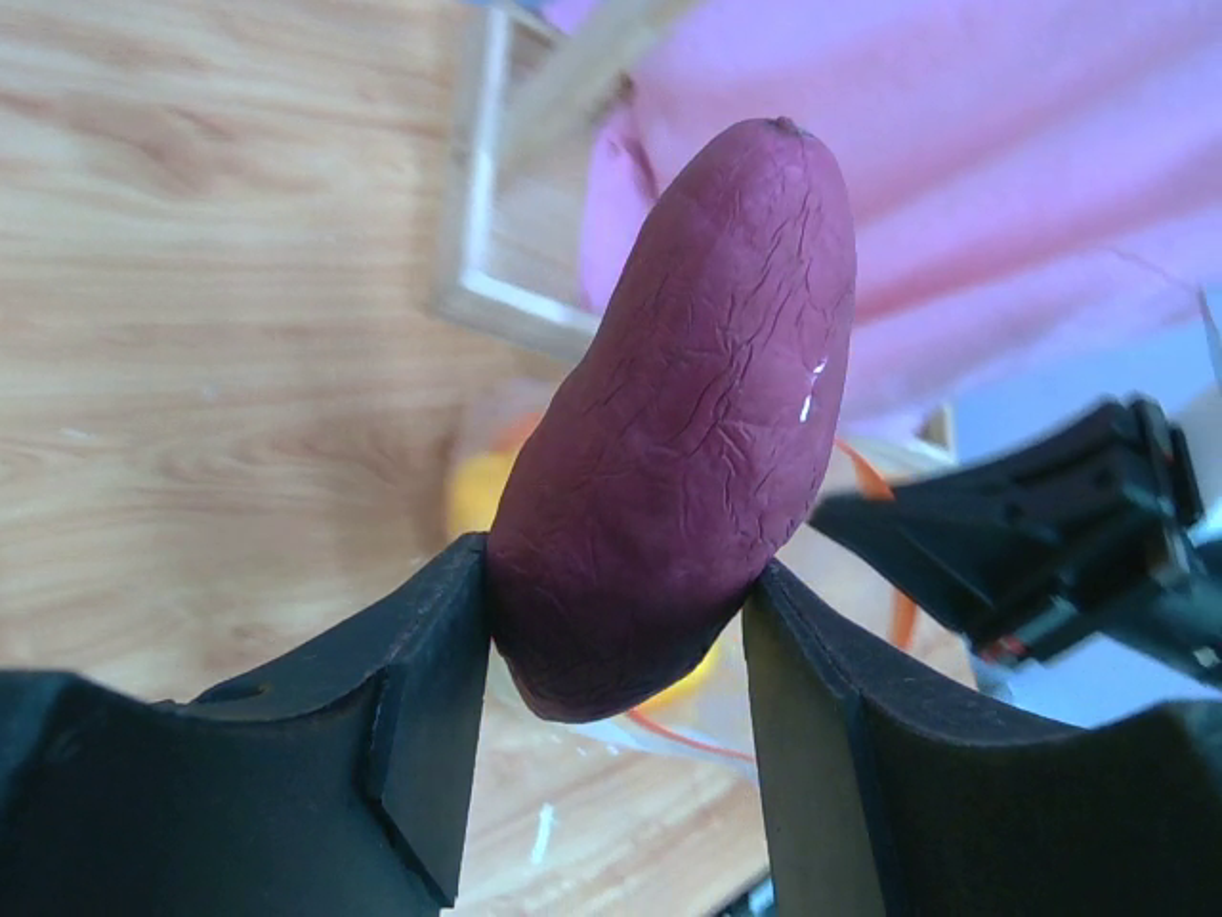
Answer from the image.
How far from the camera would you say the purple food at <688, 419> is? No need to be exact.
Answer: ~5 in
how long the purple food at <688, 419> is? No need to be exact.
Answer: ~4 in
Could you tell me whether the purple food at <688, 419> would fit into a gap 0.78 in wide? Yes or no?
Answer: No
